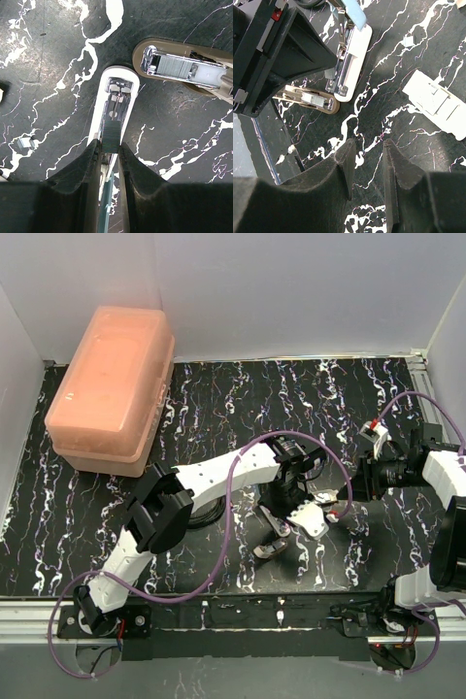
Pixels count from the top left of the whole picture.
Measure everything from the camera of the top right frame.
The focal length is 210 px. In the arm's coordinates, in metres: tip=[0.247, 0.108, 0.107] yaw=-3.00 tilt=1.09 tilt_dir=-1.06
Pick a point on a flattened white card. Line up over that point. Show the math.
Flattened white card: pixel (438, 104)
Going straight down, the gripper lands at: (420, 142)
Offset right in the image ≈ 0.024 m
Offset up in the image ≈ 0.037 m
Image right, in the arm's axes = (cos(yaw), sin(yaw)) = (cos(-3.00), sin(-3.00)) = (-0.990, -0.141)
Image up, in the arm's axes = (-sin(yaw), cos(yaw)) = (0.141, -0.990)
Move = offset right × image right + offset up × image up = 0.024 × (-0.990, -0.141) + 0.037 × (0.141, -0.990) = (-0.019, -0.040) m
New position = tip + move = (0.247, 0.108) + (-0.019, -0.040) = (0.228, 0.068) m
Distance to move = √((-0.019)² + (-0.040)²) = 0.044 m
Lined up already (within 0.02 m)? 0.044 ≥ 0.02, so no
